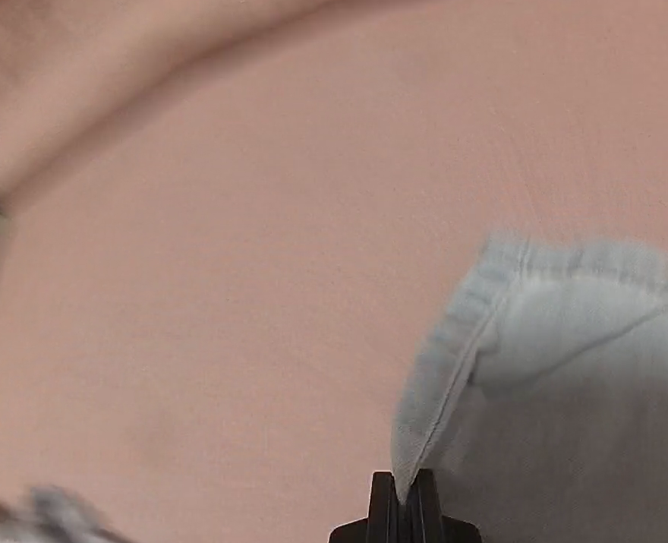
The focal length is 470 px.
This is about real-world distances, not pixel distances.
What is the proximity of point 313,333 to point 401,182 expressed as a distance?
3.29 inches

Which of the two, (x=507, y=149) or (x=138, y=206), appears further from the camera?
(x=138, y=206)

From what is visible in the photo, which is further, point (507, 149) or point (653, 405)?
point (507, 149)

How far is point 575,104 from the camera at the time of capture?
0.20 meters

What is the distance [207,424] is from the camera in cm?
20.4

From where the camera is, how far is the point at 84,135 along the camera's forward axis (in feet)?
1.26

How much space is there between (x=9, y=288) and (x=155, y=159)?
0.735 ft

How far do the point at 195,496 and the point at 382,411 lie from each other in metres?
0.10

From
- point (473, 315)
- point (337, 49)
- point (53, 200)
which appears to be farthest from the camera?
point (53, 200)

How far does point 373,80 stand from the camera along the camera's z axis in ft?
0.90

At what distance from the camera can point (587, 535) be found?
111mm

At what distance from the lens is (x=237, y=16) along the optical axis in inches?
11.99

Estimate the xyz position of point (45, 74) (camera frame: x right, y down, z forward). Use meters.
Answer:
(-0.352, -0.253, 0.450)

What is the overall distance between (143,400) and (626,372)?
0.754 feet

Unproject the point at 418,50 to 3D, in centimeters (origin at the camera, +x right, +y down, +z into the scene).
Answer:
(4.9, -14.5, 27.4)

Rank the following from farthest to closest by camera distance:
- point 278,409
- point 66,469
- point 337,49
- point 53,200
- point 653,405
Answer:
1. point 53,200
2. point 337,49
3. point 66,469
4. point 278,409
5. point 653,405

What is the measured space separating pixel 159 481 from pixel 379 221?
0.17m

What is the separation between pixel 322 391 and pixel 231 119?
225 millimetres

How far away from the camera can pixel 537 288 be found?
155mm

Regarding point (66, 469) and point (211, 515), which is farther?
point (66, 469)

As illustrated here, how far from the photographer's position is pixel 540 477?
0.13 meters

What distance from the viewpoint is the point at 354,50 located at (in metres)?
0.30

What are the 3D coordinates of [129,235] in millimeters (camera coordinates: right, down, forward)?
(-149, -31, 316)
